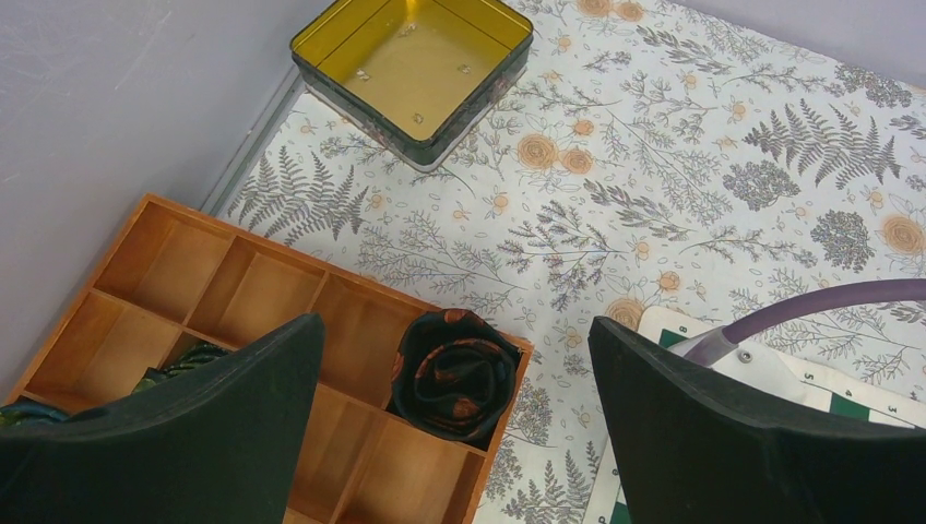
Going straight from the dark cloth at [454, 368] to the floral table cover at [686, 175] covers 0.30 m.
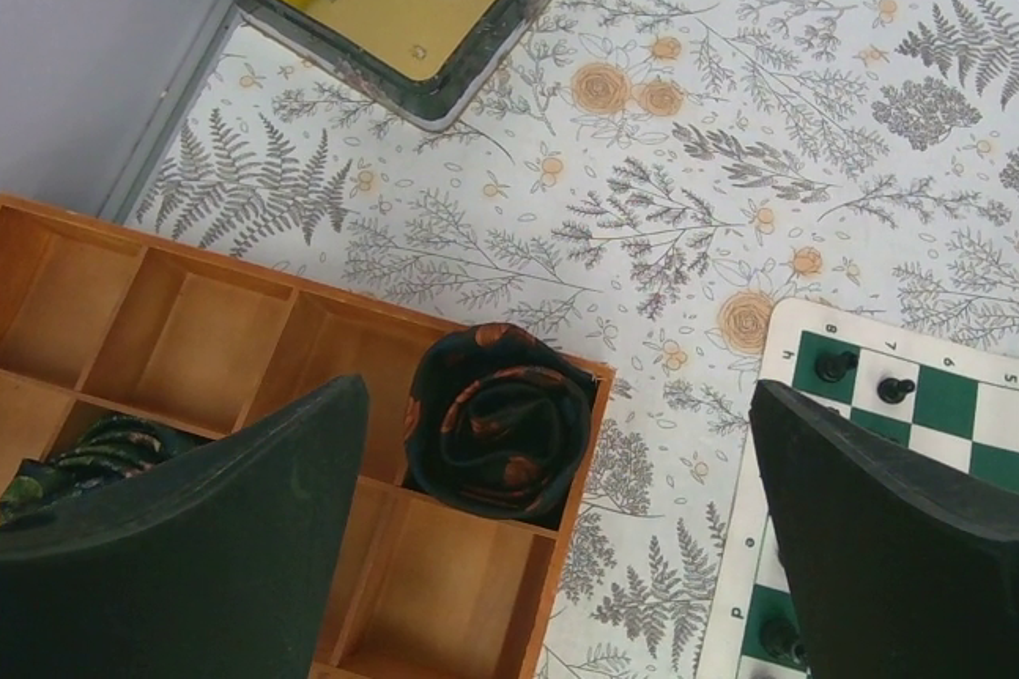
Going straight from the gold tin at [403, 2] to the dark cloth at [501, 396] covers 0.29 m.
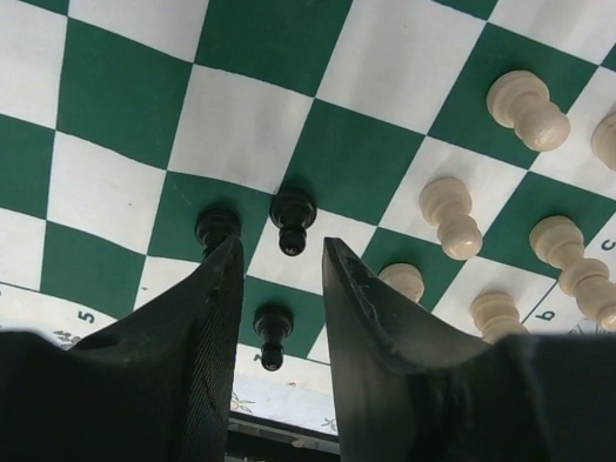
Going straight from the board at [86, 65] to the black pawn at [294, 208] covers 0.08 m.
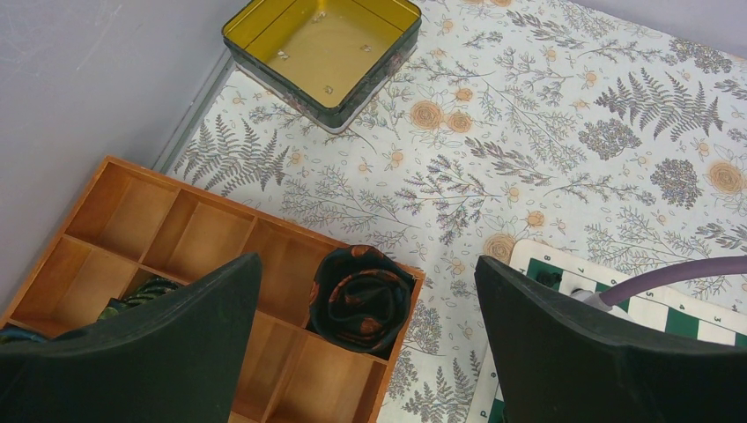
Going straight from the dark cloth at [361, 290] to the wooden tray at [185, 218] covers 0.21 m.
